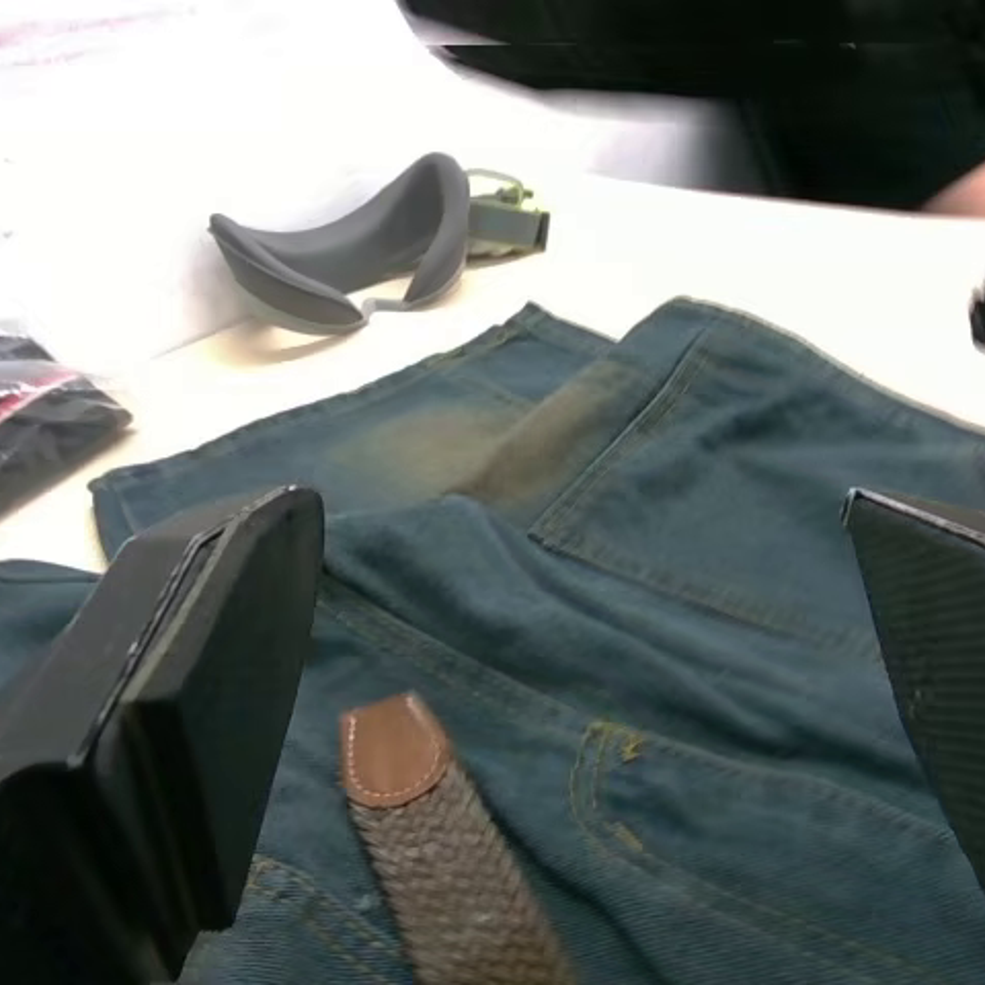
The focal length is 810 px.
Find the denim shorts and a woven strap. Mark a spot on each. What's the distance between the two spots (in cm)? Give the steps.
Denim shorts: at (587, 548), depth ≈ 30.6 cm
Woven strap: at (473, 924), depth ≈ 19.1 cm
Gap in the image plane ≈ 8.8 cm
Depth gap = 30.6 − 19.1 = 11.5 cm
Total distance = √(gap in the image plane² + depth gap²) = √(8.8² + 11.5²) = 14.5 cm
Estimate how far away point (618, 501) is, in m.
0.33
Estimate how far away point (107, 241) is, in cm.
52.6
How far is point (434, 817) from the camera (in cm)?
21.7
